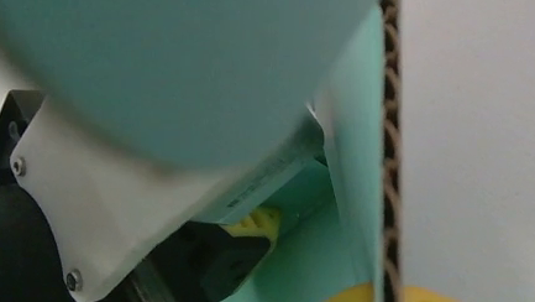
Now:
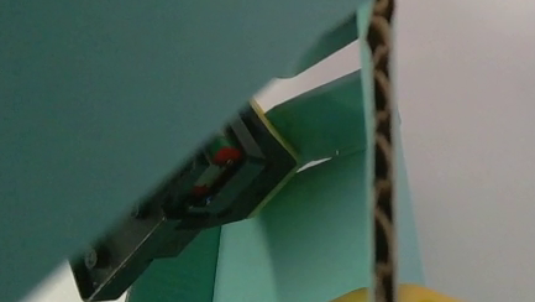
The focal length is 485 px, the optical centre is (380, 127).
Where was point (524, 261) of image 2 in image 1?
[423, 192]
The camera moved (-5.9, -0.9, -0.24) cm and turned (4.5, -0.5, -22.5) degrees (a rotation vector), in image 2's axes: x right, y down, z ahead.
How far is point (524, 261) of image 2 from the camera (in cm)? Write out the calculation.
In image 1: (423, 192)
Lens distortion: small
Without the rotation = (423, 192) rotated by (-4.5, 0.5, 22.5) degrees = (392, 243)
Disparity in x = 392 - 524 = -132 px
Pixels from centre = 392 - 380 = 12 px
Depth = (focal length * move right - pixels from centre * move ahead) / disparity = (485 * (-5.9) - 12 * (-0.24)) / (-132) = (-2861.5 - (-2.88)) / (-132) = -2858.62 / (-132) = 21.7 cm
